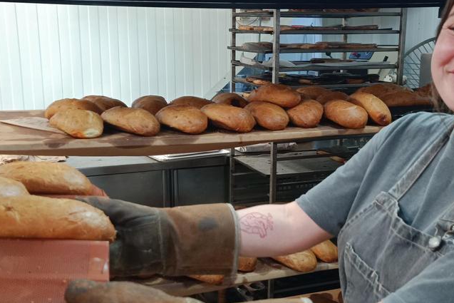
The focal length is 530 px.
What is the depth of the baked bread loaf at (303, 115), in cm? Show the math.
Opposite edges: (286, 112), (323, 112)
Real size ≈ 17.2 cm
Size in the image = 323 - 286 = 37 px
Depth = focal length · real size / size in the image = 530 · 17.2 / 37 = 246.4 cm
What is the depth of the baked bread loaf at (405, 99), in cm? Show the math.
Opposite edges: (380, 98), (430, 97)
Real size ≈ 25.9 cm
Size in the image = √((430 - 380)² + (98 - 97)²) = 50 px
Depth = focal length · real size / size in the image = 530 · 25.9 / 50 = 274.5 cm
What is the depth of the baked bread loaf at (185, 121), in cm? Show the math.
Opposite edges: (156, 117), (208, 122)
Real size ≈ 22.2 cm
Size in the image = √((208 - 156)² + (122 - 117)²) = 52 px
Depth = focal length · real size / size in the image = 530 · 22.2 / 52 = 226.3 cm
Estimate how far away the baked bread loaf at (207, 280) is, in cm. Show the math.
Opposite edges: (189, 277), (225, 277)
Real size ≈ 16.8 cm
Size in the image = 225 - 189 = 36 px
Depth = focal length · real size / size in the image = 530 · 16.8 / 36 = 247.3 cm
